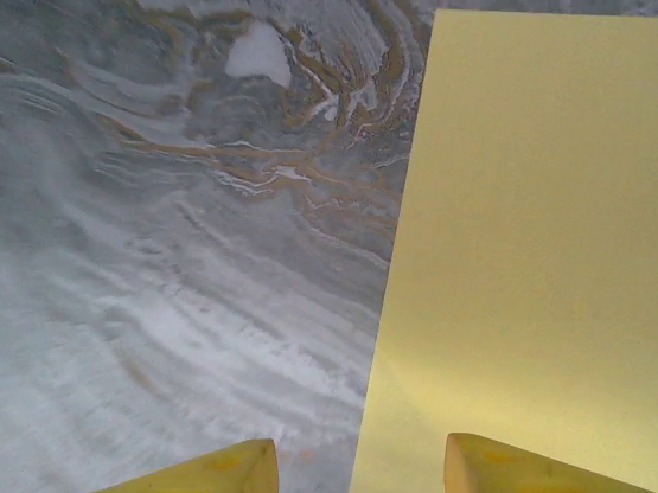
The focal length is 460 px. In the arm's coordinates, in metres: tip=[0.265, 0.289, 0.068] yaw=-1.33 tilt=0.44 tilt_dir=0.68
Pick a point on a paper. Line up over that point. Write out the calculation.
Paper: at (557, 325)
Where the gripper would land: (394, 389)
Gap right in the picture: about 0.048 m
Gap up in the picture: about 0.020 m
Picture right, in the arm's axes = (cos(yaw), sin(yaw)) = (cos(-1.33), sin(-1.33)) = (0.238, -0.971)
Picture up, in the arm's axes = (-sin(yaw), cos(yaw)) = (0.971, 0.238)
Move = gap right * picture right + gap up * picture up = 0.048 * (0.238, -0.971) + 0.020 * (0.971, 0.238) = (0.031, -0.042) m
Goal = tip + move = (0.265, 0.289) + (0.031, -0.042) = (0.296, 0.247) m
Length of the move = sqrt(0.031^2 + (-0.042)^2) = 0.052 m
Lined up to begin with (within 0.02 m)? 0.052 >= 0.02, so no
